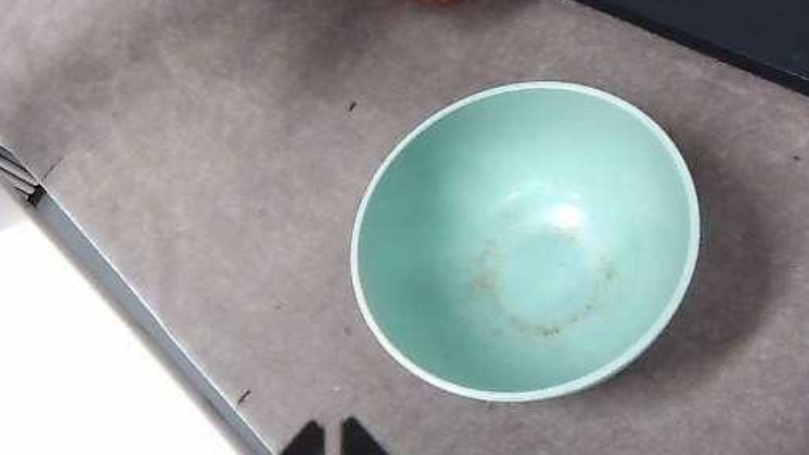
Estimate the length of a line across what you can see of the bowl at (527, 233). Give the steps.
Real span: about 11.7 cm
Edge pixels: (351, 241), (698, 241)
Apparent span = 698 - 351 = 347 px
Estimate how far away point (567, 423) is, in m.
0.277
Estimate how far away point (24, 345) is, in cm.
41.9
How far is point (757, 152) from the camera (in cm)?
28.1
